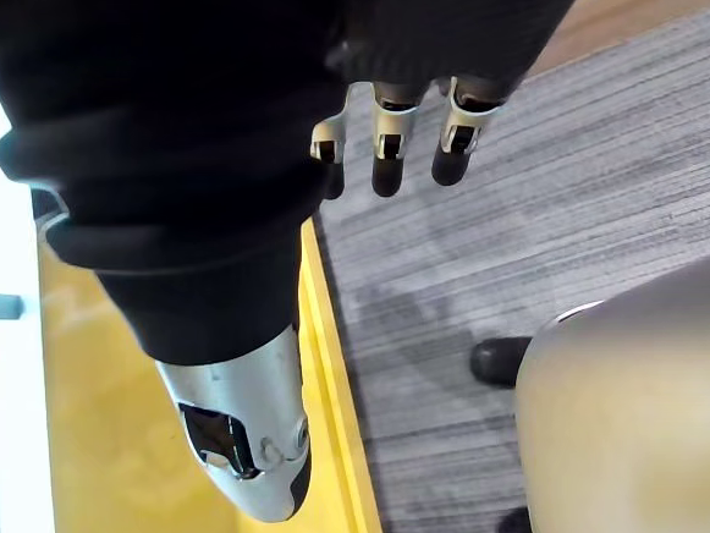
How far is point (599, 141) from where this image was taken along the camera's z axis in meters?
0.593

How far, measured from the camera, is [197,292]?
0.201 ft

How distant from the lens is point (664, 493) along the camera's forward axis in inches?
4.54

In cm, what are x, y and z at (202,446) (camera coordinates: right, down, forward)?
(-3.7, 4.4, 8.7)

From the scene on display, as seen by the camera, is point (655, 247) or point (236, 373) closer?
point (236, 373)

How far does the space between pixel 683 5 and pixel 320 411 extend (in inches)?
28.60

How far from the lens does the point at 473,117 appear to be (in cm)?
14.8

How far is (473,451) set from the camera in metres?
0.558

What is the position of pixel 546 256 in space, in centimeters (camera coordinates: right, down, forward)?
(29.1, -1.5, 58.3)

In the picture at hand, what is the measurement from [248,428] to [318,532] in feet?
1.359

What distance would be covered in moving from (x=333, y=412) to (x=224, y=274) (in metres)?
0.412

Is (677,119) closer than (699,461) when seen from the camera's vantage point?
No

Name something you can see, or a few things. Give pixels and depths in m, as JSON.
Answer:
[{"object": "grey floor", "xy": [537, 213], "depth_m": 0.599}]

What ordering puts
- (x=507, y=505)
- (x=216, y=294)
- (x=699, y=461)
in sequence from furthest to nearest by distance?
(x=507, y=505) > (x=699, y=461) > (x=216, y=294)

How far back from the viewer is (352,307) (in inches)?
25.91

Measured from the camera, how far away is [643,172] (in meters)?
0.568

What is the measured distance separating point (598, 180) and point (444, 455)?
0.477m

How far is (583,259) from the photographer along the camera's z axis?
569 mm
